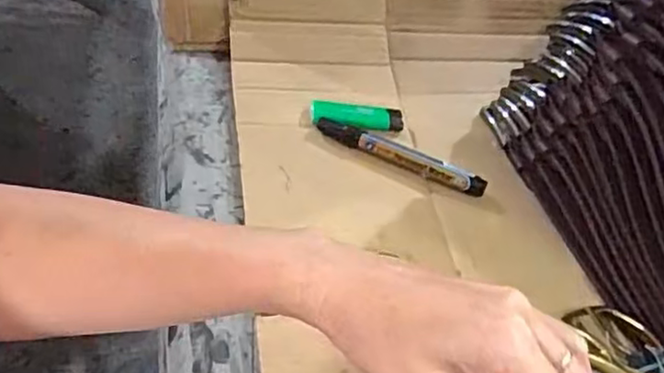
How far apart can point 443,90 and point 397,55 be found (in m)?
0.06

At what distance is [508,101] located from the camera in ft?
1.85

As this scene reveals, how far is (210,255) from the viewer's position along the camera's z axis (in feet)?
0.96

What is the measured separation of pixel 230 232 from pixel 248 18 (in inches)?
13.79

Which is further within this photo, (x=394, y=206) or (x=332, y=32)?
(x=332, y=32)

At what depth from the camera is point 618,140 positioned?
0.47 metres

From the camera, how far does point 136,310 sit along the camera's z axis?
1.015ft

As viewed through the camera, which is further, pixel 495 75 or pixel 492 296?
pixel 495 75

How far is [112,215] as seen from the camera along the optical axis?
1.054 feet

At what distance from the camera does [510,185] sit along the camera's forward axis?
20.66 inches

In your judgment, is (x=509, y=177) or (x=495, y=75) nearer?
(x=509, y=177)

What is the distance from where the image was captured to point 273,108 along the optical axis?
55.3 centimetres

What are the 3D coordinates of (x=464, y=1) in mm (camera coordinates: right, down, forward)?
(132, -185, 649)

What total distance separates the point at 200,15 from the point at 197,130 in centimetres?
14.2

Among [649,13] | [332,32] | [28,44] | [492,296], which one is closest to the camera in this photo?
[492,296]

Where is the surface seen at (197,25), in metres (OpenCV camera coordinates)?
(-0.126, -0.152, 0.608)

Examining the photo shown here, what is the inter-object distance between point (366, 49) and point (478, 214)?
0.680ft

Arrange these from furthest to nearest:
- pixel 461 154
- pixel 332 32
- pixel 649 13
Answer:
pixel 332 32 → pixel 461 154 → pixel 649 13

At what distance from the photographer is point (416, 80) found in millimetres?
610

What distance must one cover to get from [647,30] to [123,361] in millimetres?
1094

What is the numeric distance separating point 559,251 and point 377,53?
0.836ft

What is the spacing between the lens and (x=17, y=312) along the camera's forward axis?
1.020ft

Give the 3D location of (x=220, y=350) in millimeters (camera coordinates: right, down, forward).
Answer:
(-67, 99, 387)
